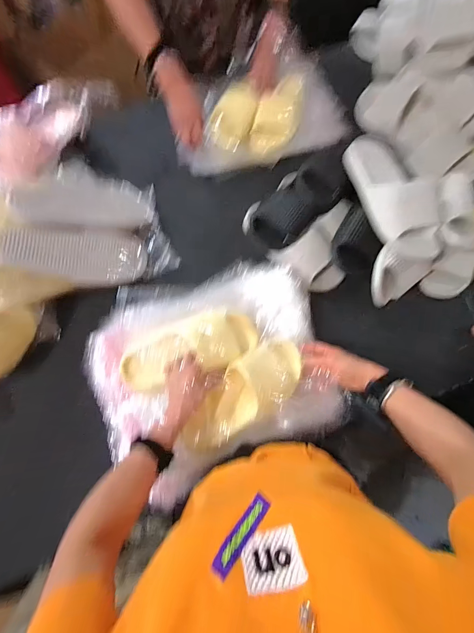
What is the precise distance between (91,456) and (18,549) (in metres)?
0.225

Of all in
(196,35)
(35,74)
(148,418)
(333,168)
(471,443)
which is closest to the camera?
(471,443)

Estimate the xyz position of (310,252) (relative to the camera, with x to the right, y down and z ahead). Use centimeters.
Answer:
(15.9, -13.8, 64.7)

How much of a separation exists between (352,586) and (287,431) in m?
0.364

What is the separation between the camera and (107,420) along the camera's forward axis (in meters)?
0.576

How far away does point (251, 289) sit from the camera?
596 millimetres

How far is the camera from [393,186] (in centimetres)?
53.8

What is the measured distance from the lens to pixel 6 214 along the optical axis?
573 millimetres

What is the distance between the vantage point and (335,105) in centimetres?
82.0

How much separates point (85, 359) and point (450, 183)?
31.83 inches

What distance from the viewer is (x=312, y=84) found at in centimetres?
81.2

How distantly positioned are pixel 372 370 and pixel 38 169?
804 millimetres

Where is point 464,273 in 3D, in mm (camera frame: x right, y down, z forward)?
(486, -92, 637)

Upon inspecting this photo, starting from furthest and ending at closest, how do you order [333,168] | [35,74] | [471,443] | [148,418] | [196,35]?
[35,74] > [196,35] > [333,168] > [148,418] > [471,443]

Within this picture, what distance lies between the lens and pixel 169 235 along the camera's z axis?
705mm

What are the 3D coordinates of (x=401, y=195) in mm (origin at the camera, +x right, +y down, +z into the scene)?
(298, -219, 538)

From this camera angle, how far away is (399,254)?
57.5cm

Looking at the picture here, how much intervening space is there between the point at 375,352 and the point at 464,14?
80.1cm

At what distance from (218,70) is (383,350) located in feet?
2.735

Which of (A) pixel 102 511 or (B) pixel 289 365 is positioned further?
(B) pixel 289 365

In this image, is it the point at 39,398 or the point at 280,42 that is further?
the point at 280,42

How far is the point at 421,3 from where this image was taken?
766 mm

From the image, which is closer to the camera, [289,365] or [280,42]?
[289,365]
